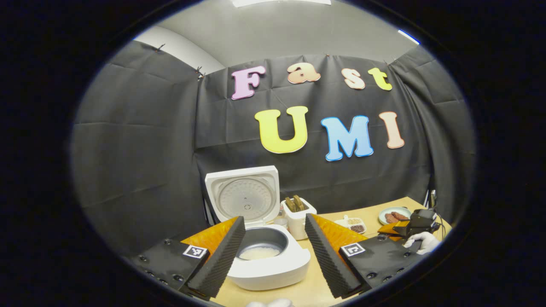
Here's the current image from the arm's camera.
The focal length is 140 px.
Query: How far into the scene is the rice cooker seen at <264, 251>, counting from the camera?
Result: 43.1 centimeters
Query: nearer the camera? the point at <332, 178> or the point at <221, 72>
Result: the point at <332, 178>
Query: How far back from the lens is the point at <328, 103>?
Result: 84.7 centimeters
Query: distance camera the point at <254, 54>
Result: 200.0 centimeters
